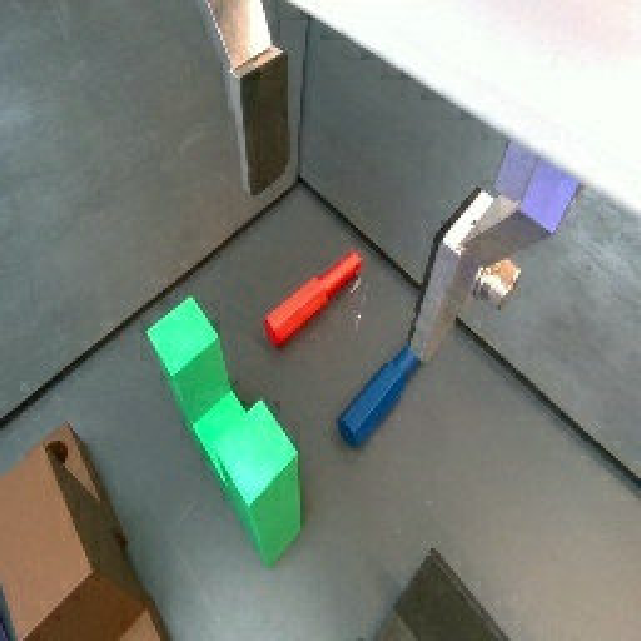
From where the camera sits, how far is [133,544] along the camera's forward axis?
264 millimetres

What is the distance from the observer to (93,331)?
329mm

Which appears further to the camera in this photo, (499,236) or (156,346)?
(156,346)

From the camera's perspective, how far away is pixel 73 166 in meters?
0.316

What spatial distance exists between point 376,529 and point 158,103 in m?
0.322

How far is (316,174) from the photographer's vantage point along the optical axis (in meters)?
0.421

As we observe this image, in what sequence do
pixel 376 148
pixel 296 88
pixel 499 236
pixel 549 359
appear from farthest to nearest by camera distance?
1. pixel 296 88
2. pixel 376 148
3. pixel 549 359
4. pixel 499 236

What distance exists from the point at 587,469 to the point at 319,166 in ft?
1.028

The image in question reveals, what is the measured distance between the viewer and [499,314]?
12.94 inches

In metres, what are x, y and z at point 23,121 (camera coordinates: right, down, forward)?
(-0.220, -0.115, 0.295)

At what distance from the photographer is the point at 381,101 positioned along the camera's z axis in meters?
0.350

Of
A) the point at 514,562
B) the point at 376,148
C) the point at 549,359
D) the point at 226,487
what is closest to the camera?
the point at 226,487

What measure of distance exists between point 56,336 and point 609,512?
430 millimetres

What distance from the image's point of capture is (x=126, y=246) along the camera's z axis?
340 mm

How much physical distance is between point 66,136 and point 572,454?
437 millimetres

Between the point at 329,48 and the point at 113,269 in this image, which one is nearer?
the point at 113,269

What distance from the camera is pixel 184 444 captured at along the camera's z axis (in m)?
0.297

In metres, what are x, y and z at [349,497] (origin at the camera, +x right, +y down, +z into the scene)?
(0.026, 0.093, 0.280)

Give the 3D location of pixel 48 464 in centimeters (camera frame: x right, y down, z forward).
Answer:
(-12.7, 5.1, 18.6)

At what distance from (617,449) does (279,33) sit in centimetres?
38.5

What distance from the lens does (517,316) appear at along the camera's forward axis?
0.322 metres

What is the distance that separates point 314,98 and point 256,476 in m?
0.313

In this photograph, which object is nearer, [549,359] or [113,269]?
[549,359]
